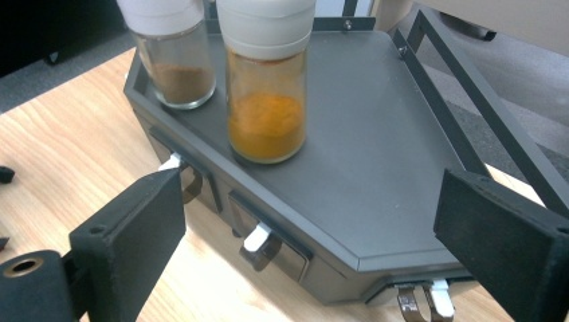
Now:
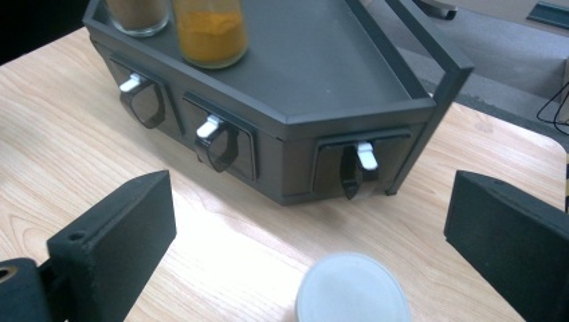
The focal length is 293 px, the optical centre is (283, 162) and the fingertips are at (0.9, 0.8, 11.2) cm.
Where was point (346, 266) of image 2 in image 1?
out of view
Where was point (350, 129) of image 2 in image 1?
[426, 270]
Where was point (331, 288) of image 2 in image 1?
out of view
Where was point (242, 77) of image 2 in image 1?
[298, 177]
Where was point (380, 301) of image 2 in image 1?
out of view
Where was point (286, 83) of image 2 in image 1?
[349, 190]
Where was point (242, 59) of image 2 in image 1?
[297, 153]
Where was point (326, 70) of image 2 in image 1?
[394, 171]
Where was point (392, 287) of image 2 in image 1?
out of view
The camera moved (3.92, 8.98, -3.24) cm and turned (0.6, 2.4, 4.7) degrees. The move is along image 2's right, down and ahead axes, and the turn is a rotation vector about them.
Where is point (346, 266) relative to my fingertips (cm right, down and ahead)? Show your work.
In image 1: out of view, so can't triangulate
Depth by eye ≈ 15.0 cm
Right of the camera = (x - centre x) × depth / focal length = (346 - 283) × 15.0 / 293 = 3.2 cm
Down from the camera = (y - centre y) × depth / focal length = (266 - 162) × 15.0 / 293 = 5.3 cm
From the fingertips = (right, down, depth) - fingertips = (3.2, 5.3, 15.0) - (0.9, 0.8, 11.2) = (2.3, 4.5, 3.8) cm
Between the fingers? no
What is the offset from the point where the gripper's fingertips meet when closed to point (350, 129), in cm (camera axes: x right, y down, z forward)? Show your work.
In image 1: (426, 270)
Lens distortion: small
Without the rotation = (426, 270) rotated by (-0.6, -2.4, -4.7) degrees = (420, 260)
Disparity in y = 260 - 129 = 131 px
Pixels from centre = 260 - 162 = 98 px
Depth = (focal length × move down - pixels from centre × move ahead) / disparity = (293 × 8.98 - 98 × (-3.24)) / 131 = (2631.14 - (-317.52)) / 131 = 2948.66 / 131 = 22.5 cm
Right of the camera = (x - centre x) × depth / focal length = (350 - 283) × 22.5 / 293 = 5.1 cm
Down from the camera = (y - centre y) × depth / focal length = (129 - 162) × 22.5 / 293 = -2.5 cm
From the fingertips = (right, down, depth) - fingertips = (5.1, -2.5, 22.5) - (0.9, 0.8, 11.2) = (4.2, -3.3, 11.3) cm
Between the fingers? no
